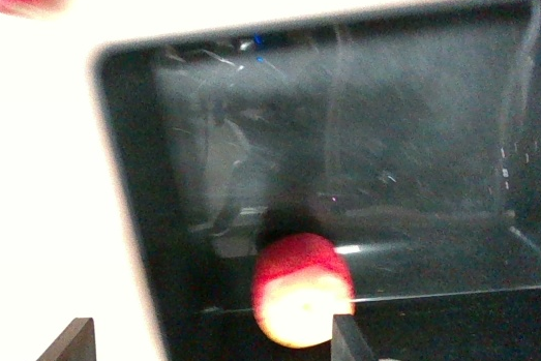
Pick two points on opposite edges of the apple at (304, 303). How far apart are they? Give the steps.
Physical size: about 7.6 cm
Opposite edges: (283, 238), (318, 343)
Size in the image = sqrt((318 - 283)^2 + (343 - 238)^2) = 111 px
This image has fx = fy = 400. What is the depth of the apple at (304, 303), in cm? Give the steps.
Distance from the camera = focal length * physical size / size in the image = 400 * 7.6 / 111 = 27.4 cm
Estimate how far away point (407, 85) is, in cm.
26.9
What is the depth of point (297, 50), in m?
0.264
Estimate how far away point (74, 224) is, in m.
0.322
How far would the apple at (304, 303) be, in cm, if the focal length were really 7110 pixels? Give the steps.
Distance from the camera = focal length * physical size / size in the image = 7110 * 7.6 / 111 = 486.8 cm
